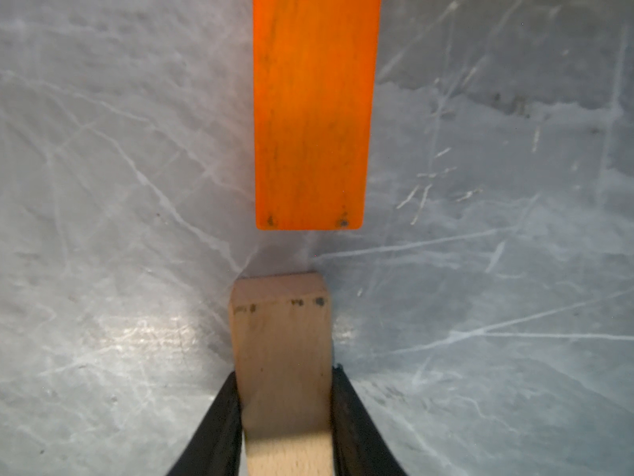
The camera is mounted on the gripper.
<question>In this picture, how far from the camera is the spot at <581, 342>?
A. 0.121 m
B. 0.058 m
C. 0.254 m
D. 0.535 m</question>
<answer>A. 0.121 m</answer>
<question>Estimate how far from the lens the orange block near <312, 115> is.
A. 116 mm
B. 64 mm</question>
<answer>B. 64 mm</answer>
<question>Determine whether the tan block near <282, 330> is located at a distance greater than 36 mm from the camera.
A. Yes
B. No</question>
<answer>A. Yes</answer>
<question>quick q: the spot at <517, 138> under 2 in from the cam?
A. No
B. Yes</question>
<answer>A. No</answer>
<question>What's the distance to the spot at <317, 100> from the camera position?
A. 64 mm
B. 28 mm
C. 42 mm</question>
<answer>A. 64 mm</answer>
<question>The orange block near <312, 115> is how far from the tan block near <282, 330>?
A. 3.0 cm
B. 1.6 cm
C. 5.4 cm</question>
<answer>C. 5.4 cm</answer>
